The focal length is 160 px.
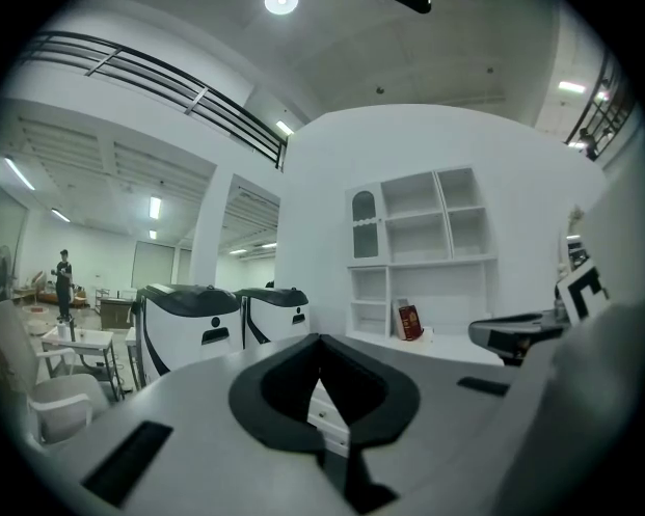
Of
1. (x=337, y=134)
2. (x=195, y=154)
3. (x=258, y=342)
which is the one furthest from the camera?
(x=337, y=134)

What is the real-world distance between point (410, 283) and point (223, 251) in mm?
6502

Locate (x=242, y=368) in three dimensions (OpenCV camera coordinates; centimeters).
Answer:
(-3.7, 5.2, 5.9)

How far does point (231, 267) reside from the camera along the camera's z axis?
592.2cm

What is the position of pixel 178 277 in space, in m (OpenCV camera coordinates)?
(-5.767, 0.808, 4.908)

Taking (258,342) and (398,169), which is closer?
(258,342)

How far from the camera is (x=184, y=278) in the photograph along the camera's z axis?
16.824 feet

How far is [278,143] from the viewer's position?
2554 millimetres

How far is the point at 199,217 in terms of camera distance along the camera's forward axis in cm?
137.5

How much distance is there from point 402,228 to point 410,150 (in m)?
0.833

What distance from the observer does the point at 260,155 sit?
2.176m

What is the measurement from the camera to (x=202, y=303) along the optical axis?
656 millimetres

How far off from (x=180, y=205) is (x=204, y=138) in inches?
81.97

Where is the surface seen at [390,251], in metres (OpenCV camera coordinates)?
(0.493, -0.045, 1.099)

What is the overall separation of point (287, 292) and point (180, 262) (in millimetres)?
6634

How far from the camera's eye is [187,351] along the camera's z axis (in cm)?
53.5

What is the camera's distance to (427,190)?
113.3cm

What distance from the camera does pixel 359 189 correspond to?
4.018ft

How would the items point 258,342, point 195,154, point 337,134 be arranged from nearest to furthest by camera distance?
point 258,342, point 195,154, point 337,134

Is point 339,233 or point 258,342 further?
point 339,233

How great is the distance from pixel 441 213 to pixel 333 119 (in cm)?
217.6

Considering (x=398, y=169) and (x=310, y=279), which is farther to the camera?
(x=310, y=279)

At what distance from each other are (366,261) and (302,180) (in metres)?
1.568
